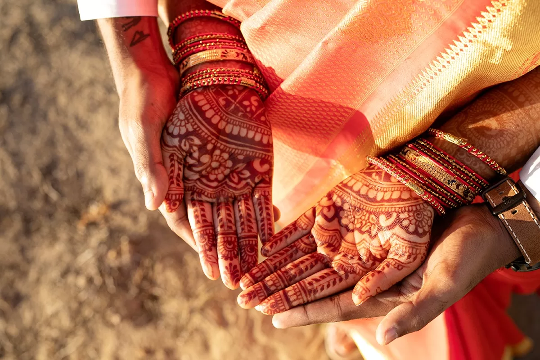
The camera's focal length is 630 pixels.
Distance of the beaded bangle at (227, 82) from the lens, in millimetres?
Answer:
503
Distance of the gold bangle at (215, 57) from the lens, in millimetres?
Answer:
511
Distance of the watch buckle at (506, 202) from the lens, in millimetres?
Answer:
443
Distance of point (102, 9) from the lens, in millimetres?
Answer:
530
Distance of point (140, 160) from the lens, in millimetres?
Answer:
468
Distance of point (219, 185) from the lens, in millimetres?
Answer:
503
